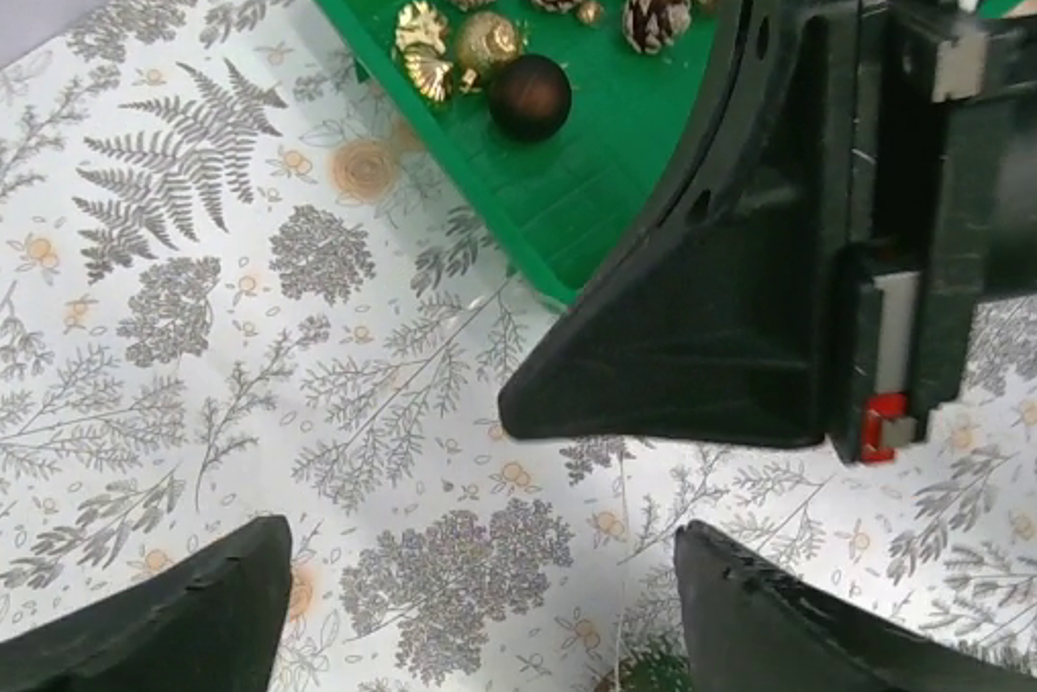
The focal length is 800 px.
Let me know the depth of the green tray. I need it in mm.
477mm

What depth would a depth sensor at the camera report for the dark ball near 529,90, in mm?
441mm

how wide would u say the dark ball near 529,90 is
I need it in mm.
47mm

